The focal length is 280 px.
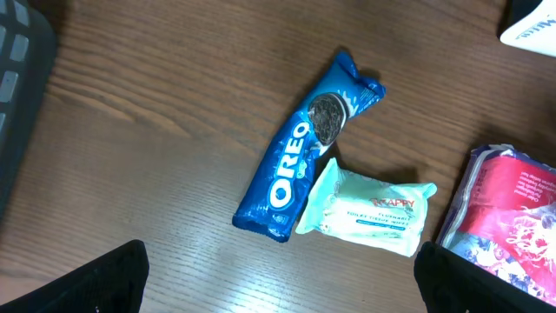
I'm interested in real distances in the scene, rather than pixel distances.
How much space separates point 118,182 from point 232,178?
4.68 inches

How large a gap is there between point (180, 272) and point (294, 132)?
0.192m

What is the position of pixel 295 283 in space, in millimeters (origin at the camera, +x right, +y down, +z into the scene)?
(16, 136, 303)

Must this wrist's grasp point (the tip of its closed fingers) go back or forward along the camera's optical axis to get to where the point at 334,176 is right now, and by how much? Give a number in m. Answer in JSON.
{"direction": "forward", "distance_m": 0.172}

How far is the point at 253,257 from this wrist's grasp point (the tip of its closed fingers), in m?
0.219

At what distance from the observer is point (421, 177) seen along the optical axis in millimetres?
298

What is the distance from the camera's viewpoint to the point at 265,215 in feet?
0.901

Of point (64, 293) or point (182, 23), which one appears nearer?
point (64, 293)

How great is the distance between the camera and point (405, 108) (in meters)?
0.293

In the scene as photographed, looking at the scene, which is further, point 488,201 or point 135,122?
point 135,122

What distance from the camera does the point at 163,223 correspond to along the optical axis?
29.6 centimetres

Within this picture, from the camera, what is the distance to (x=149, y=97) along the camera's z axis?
0.944 feet

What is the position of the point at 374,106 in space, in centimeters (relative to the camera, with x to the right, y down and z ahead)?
(9.7, -5.3, 29.2)

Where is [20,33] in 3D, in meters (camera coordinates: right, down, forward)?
(-0.215, -0.102, 0.230)

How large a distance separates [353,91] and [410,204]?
11.8cm

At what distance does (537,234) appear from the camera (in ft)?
0.783

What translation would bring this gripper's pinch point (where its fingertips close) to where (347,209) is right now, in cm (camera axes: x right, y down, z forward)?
(6.3, 1.5, 16.7)

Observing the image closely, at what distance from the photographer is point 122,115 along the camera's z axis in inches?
11.35

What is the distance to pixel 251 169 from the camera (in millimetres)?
294

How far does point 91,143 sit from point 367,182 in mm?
284

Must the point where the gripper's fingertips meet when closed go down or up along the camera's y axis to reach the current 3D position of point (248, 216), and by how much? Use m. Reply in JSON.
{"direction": "down", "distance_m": 0.024}

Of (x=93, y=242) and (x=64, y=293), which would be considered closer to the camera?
(x=64, y=293)

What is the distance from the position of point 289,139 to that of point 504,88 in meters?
0.234

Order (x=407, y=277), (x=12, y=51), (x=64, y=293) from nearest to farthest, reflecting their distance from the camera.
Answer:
(x=64, y=293) → (x=12, y=51) → (x=407, y=277)

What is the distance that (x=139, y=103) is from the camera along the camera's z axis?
0.288 m

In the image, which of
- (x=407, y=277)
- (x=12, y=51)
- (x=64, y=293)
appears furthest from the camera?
(x=407, y=277)

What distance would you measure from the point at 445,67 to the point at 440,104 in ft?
0.127
